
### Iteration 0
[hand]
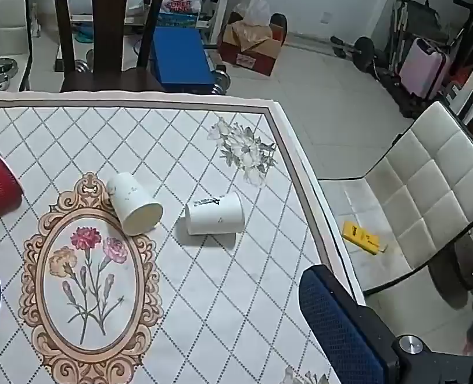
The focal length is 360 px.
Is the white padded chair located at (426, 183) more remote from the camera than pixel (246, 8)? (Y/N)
N.

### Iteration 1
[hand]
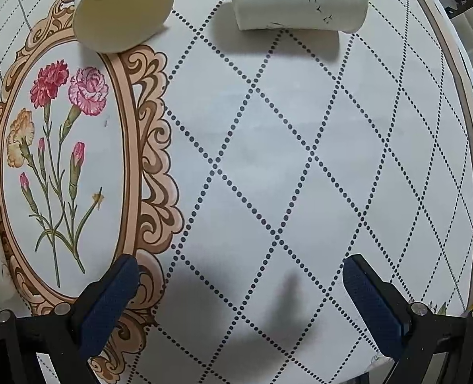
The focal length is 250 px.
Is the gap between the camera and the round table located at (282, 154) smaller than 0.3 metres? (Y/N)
Y.
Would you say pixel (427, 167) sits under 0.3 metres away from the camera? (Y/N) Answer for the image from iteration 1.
Y.
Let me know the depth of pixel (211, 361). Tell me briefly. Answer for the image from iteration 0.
About 0.49 metres from the camera.
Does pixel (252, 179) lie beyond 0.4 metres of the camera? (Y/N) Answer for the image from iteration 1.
N.
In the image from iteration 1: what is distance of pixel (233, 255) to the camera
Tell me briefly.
It's roughly 0.16 metres from the lens.
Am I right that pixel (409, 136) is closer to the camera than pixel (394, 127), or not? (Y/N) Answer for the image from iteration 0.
Y.
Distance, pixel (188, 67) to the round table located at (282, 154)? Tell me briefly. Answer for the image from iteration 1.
Straight line: 0.09 metres.
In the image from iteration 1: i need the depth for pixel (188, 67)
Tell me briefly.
0.16 metres or so.
